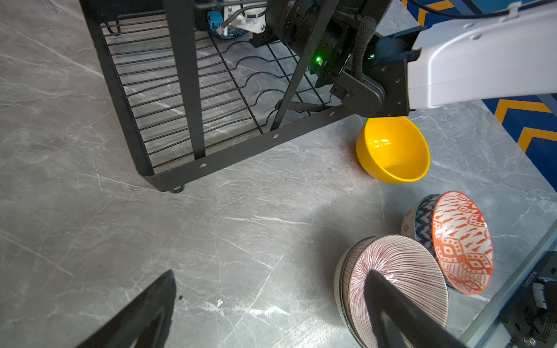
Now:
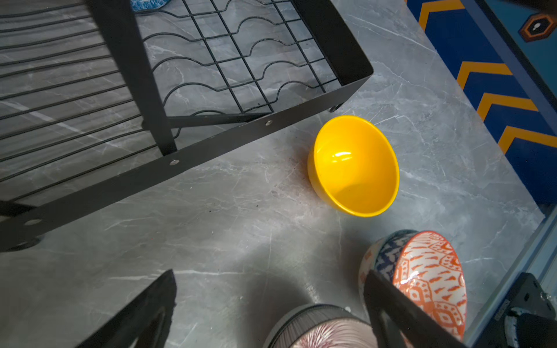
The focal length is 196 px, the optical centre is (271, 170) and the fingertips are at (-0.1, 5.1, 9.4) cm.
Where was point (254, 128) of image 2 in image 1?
[322, 117]
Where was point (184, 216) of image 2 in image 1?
[269, 181]
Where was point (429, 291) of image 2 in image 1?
[461, 246]
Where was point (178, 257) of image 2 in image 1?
[267, 208]
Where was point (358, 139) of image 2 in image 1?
[394, 129]
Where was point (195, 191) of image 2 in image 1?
[275, 164]
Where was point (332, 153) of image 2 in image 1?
[375, 139]
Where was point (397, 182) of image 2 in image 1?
[428, 160]
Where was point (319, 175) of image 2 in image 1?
[370, 151]
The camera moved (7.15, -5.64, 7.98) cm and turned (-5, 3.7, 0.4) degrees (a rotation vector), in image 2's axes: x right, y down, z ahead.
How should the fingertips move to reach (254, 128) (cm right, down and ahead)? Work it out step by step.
Match in image 1: (322, 117)
Lens distortion: small
With the camera's turn undone = (322, 117) rotated by (5, -3.7, -0.4) degrees = (309, 99)
Disparity in x = 309 − 254 = 55 px
Pixels from centre = 309 − 271 = 38 px
Depth = (focal length × move right − pixels from centre × move ahead) ÷ disparity = (196 × 7.15 − 38 × 7.98) ÷ 55 = (1401.4 − 303.24) ÷ 55 = 1098.16 ÷ 55 = 20.0 cm
Right of the camera ≈ -1.7 cm
Down from the camera ≈ -3.9 cm
Offset = (right, down, depth) − fingertips = (-1.7, -3.9, 20.0) − (-0.1, 5.1, 9.4) = (-1.6, -9.0, 10.6) cm
Between the fingers? no
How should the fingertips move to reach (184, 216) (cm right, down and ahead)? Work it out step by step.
Match in image 1: (269, 181)
Lens distortion: small
With the camera's turn undone = (269, 181) rotated by (5, -3.7, -0.4) degrees = (256, 164)
Disparity in x = 256 − 184 = 72 px
Pixels from centre = 256 − 271 = -15 px
Depth = (focal length × move right − pixels from centre × move ahead) ÷ disparity = (196 × 7.15 − (-15) × 7.98) ÷ 72 = (1401.4 − (-119.7)) ÷ 72 = 1521.1 ÷ 72 = 21.1 cm
Right of the camera ≈ -9.4 cm
Down from the camera ≈ 4.7 cm
Offset = (right, down, depth) − fingertips = (-9.4, 4.7, 21.1) − (-0.1, 5.1, 9.4) = (-9.3, -0.4, 11.7) cm
Between the fingers? no
